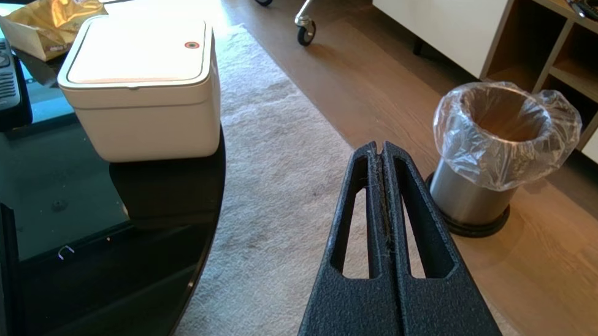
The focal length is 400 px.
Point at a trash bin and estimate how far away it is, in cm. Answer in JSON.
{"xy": [482, 133], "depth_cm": 78.6}
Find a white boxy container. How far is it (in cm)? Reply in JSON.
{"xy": [138, 75], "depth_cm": 41.5}
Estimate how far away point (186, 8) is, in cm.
170.3
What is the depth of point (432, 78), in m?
1.48
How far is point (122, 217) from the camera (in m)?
0.44
